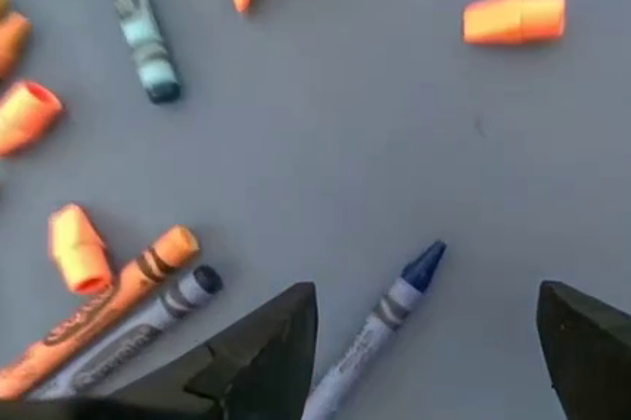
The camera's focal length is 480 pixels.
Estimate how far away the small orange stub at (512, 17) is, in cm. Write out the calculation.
True span ≈ 2.4 cm
Endpoints: (463, 19), (563, 15)
Apparent span = √((563 − 463)² + (19 − 15)²) = 100 px
Distance from the camera = focal length × true span ÷ apparent span = 480 × 2.4 ÷ 100 = 11.5 cm
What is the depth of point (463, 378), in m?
0.13
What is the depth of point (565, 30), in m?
0.12
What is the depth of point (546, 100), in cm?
12.3
